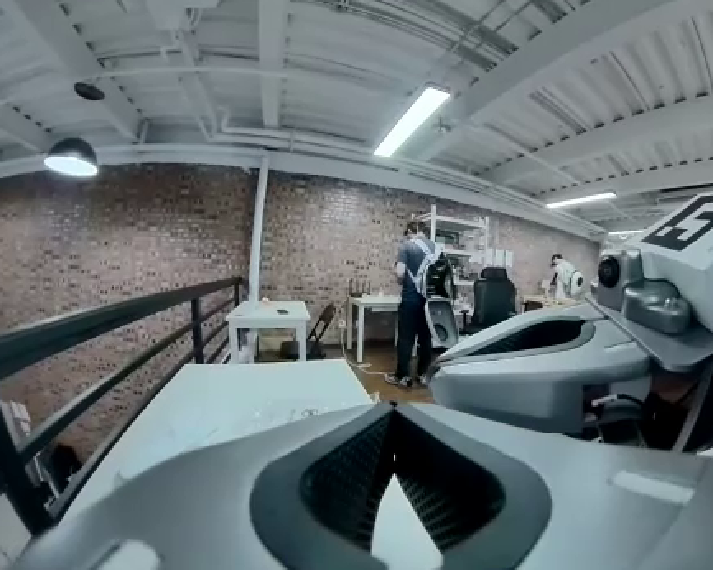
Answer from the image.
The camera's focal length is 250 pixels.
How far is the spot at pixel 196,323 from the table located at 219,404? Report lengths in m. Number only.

1.10

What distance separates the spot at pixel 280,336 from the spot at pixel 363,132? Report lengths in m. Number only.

2.76

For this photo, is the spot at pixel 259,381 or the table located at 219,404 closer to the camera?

table located at 219,404

